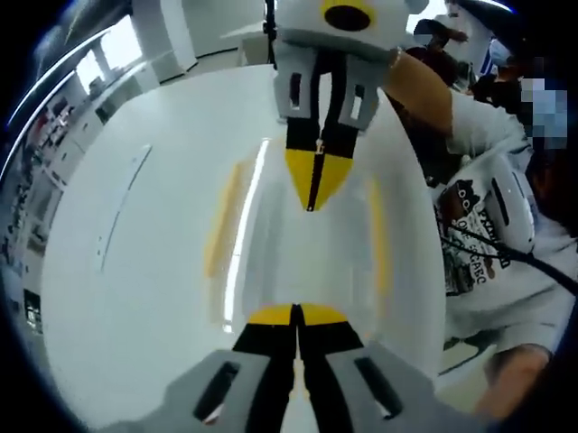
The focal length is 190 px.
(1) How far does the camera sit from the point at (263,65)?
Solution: 0.52 m
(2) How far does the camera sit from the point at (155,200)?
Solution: 0.27 m
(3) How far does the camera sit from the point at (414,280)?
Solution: 0.20 m
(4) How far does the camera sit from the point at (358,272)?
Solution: 0.21 m
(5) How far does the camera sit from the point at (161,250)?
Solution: 0.23 m
